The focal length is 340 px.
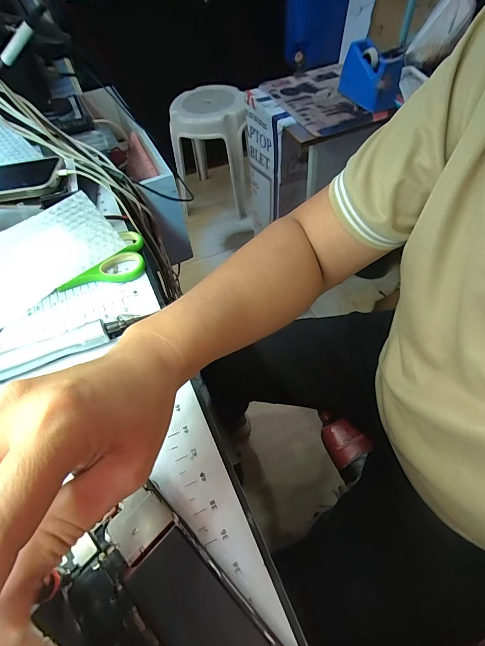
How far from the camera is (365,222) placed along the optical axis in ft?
0.903

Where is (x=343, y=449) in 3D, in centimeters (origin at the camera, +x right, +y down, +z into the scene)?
(16.6, 20.8, 55.4)

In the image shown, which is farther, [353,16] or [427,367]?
[353,16]

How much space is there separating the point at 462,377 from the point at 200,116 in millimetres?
1368

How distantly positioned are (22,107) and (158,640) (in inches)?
20.90

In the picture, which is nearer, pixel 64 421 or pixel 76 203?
pixel 64 421

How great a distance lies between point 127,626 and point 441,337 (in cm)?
29.5

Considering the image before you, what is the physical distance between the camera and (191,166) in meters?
1.688

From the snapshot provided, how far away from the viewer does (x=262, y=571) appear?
0.215 metres

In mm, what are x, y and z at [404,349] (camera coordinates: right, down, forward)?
(163, 27, 338)

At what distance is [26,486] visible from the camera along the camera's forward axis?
109 mm

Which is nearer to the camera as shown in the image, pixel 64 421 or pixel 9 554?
pixel 9 554

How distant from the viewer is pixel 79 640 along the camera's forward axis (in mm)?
192

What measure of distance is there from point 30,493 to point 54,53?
27.36 inches

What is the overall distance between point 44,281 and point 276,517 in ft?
2.609

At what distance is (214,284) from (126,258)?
0.528ft

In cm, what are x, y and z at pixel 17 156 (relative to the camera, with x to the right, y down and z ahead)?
(-29.6, -21.9, 44.3)

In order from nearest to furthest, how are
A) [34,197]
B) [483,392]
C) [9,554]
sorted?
[9,554], [483,392], [34,197]

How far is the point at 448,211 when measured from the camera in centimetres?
23.0

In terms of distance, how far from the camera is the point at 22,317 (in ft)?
1.115

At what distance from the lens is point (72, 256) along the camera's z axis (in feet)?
1.150

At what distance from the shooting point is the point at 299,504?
882mm

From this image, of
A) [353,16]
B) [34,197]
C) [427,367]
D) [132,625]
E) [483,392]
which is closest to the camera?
[132,625]
